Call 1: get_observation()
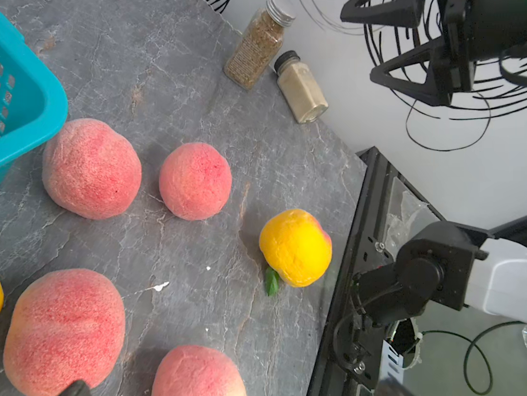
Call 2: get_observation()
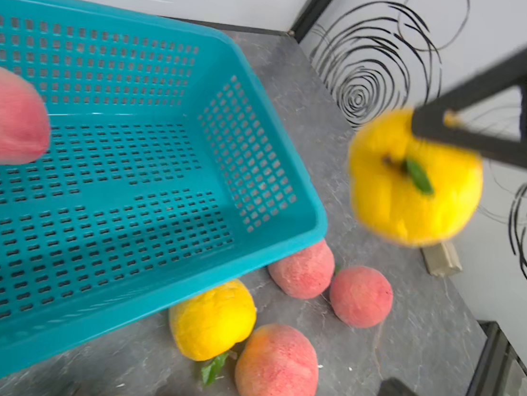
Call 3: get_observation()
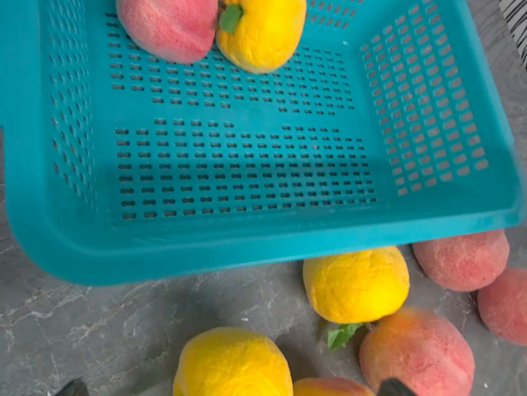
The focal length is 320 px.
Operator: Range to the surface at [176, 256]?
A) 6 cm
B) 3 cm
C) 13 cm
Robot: C
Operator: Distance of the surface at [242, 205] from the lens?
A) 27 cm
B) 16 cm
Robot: A
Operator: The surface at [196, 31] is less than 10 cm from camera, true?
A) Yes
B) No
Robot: B
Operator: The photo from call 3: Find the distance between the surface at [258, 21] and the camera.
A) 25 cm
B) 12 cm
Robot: A
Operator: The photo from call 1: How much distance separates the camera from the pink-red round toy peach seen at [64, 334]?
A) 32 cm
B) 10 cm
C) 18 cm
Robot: C
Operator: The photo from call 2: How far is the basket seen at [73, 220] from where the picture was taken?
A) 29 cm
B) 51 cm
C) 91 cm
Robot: A
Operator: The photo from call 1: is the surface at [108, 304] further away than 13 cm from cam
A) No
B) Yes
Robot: B
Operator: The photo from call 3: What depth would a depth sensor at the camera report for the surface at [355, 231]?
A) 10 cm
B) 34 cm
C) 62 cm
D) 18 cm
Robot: D
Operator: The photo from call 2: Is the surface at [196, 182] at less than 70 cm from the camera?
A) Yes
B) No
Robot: A
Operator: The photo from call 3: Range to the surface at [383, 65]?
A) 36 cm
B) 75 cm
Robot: A
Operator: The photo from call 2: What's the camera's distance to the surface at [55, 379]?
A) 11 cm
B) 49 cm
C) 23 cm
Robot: C
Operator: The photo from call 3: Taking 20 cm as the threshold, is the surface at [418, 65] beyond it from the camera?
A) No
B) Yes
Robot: B
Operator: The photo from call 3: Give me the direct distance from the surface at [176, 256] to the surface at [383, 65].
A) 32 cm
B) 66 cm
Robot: A
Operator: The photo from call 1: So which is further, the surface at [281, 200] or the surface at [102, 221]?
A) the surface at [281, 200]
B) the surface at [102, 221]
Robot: A
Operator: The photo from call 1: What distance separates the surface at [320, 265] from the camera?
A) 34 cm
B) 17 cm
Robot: A
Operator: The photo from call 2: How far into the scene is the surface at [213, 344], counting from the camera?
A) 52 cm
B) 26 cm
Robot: B
